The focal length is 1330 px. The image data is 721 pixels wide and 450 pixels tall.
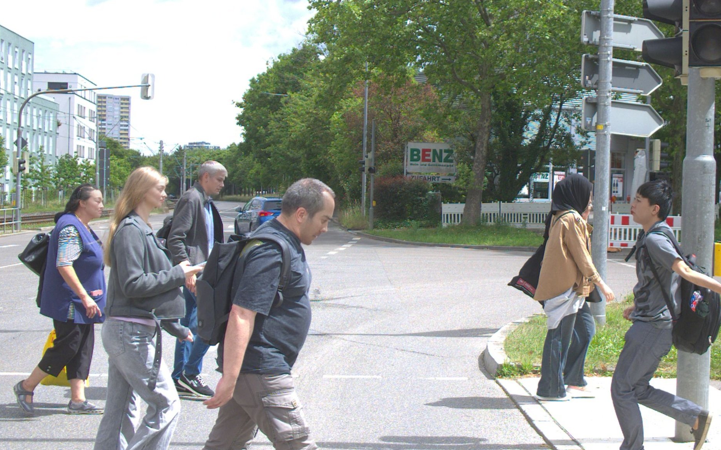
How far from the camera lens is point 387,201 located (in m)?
51.4

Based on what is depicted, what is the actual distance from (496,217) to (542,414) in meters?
37.1

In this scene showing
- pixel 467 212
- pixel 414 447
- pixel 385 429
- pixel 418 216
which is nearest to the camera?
pixel 414 447

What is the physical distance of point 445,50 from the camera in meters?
47.6

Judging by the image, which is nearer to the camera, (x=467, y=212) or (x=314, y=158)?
(x=467, y=212)

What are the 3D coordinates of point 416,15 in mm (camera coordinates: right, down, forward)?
(1841, -6798, 43307)

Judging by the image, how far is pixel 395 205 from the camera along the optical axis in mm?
53520

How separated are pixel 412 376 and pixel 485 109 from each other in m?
43.3

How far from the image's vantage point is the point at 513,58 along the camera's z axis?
49.3 m

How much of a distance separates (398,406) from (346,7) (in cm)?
3407

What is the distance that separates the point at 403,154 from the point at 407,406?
4970 centimetres

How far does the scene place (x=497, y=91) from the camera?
4487cm

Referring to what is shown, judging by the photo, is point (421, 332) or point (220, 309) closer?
point (220, 309)

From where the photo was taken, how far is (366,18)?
4108 cm

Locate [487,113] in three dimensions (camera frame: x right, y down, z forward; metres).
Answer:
(5.03, -4.37, 52.41)

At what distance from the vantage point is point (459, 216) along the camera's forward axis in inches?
1947

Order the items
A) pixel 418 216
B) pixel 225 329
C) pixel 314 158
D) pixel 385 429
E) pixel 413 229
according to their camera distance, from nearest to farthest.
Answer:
pixel 225 329 < pixel 385 429 < pixel 413 229 < pixel 418 216 < pixel 314 158

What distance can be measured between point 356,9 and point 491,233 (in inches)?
356

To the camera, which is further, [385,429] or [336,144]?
[336,144]

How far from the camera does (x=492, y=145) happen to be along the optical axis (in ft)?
153

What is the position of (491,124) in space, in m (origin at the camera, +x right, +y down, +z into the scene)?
(4.60, -3.51, 46.64)

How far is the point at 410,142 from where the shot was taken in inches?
2343

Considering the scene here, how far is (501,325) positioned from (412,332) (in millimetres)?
1368
